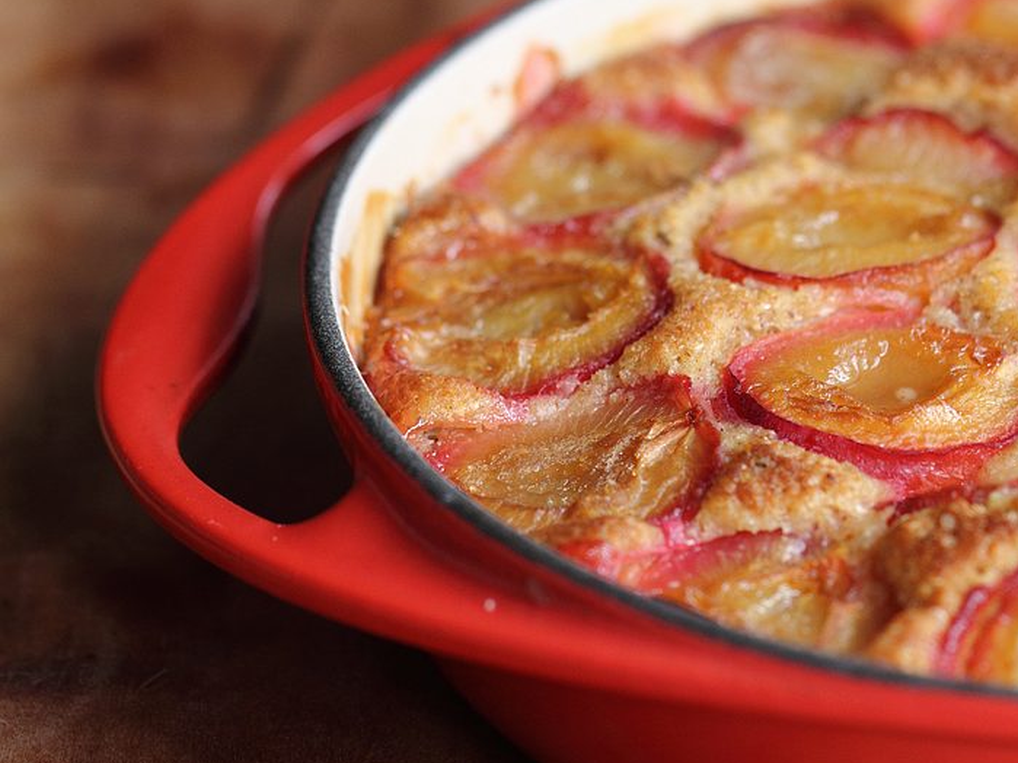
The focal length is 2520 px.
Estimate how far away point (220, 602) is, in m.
0.38
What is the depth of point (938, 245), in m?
0.38
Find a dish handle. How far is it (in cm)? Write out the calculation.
Location: (358, 529)
Edge pixels: (166, 238), (586, 680)
Apparent size = sqrt((586 - 166)**2 + (680 - 238)**2) = 610 px
True size ~ 7.8 cm
Distance from the camera = focal length * true size / apparent size = 2520 * 7.8 / 610 = 32.2 cm
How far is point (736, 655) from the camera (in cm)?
28.5
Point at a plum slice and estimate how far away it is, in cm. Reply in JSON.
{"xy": [890, 395], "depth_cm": 35.6}
